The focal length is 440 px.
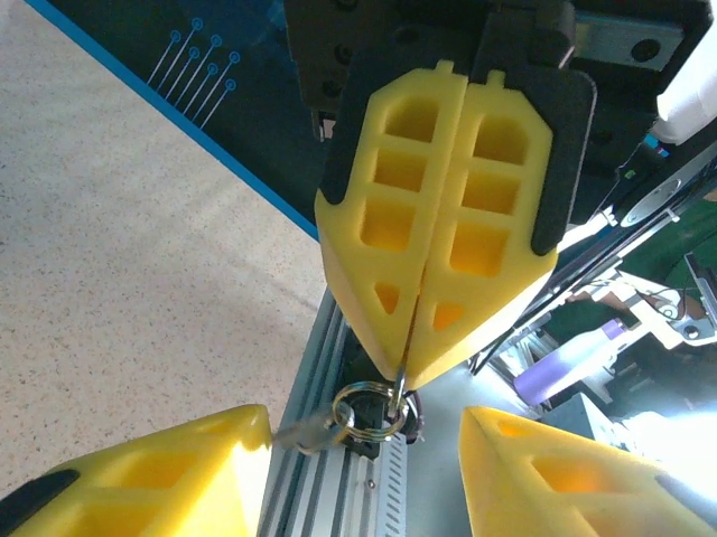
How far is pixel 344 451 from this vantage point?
18.43 inches

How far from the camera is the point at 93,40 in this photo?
0.713 meters

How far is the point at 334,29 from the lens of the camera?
0.114 metres

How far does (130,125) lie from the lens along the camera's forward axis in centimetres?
60.3

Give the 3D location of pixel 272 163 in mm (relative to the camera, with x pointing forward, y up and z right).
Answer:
(775, 185, -152)

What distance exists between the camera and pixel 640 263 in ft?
2.368

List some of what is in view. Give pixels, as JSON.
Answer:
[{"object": "key", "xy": [309, 430]}, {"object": "small wire ring", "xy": [375, 408]}]

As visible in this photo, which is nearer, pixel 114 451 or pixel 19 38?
pixel 114 451

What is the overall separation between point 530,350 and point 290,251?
0.809m

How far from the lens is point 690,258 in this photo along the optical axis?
2.119ft

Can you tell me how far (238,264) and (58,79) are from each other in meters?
0.336

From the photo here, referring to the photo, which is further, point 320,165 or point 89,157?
point 320,165

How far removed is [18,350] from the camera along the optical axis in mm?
312

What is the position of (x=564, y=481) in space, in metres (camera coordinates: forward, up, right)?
(0.072, -0.036, 0.034)

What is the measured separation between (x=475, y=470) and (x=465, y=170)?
57 millimetres

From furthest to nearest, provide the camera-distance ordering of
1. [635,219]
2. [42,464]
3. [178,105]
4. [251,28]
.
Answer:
[178,105], [251,28], [635,219], [42,464]

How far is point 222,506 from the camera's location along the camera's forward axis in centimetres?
6.2

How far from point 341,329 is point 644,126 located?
530 millimetres
